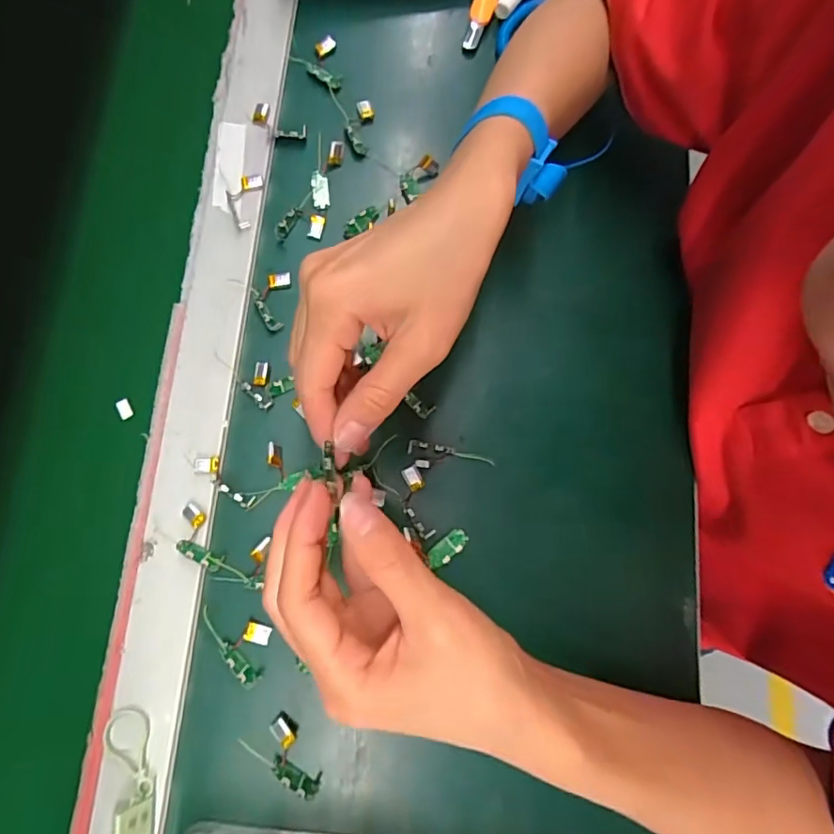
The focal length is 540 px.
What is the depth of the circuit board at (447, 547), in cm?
33.4
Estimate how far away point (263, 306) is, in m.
0.357
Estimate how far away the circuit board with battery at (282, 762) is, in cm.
30.7
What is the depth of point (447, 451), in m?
0.340
